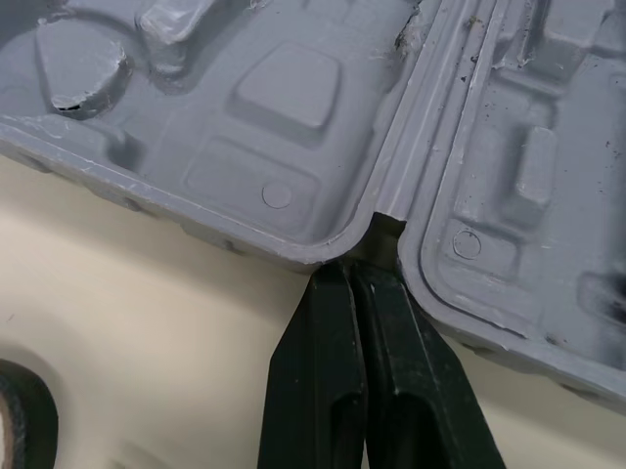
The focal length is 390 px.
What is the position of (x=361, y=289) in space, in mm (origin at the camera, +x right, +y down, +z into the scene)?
(9, 11, 76)

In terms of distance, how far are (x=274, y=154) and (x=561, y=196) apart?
0.262ft

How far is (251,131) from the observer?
107 mm

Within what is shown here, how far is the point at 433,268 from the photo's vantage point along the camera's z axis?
78mm

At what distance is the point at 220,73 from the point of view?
11.2 centimetres

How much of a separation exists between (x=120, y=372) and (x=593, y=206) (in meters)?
0.131

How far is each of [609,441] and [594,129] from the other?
0.087m

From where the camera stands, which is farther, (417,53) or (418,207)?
(417,53)

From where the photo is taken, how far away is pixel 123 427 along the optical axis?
8.7cm

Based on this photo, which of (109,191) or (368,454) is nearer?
(368,454)

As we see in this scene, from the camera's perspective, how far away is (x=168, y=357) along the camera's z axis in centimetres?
9.3

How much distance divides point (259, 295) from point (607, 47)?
0.141 meters

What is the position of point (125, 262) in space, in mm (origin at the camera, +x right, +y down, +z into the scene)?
(-48, 7, 97)

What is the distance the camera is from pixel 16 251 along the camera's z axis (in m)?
0.096

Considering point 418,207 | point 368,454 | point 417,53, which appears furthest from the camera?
point 417,53

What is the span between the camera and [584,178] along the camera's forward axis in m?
0.109

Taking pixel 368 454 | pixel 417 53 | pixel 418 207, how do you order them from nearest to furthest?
pixel 368 454
pixel 418 207
pixel 417 53

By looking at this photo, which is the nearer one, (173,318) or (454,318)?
(454,318)

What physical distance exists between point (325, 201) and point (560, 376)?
6.4 centimetres

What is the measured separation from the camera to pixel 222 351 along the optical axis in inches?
3.67

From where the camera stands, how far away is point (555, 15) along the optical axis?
0.380ft

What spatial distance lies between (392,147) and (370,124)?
0.082ft

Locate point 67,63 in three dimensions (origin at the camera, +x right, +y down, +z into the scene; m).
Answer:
(-0.065, -0.045, 0.101)
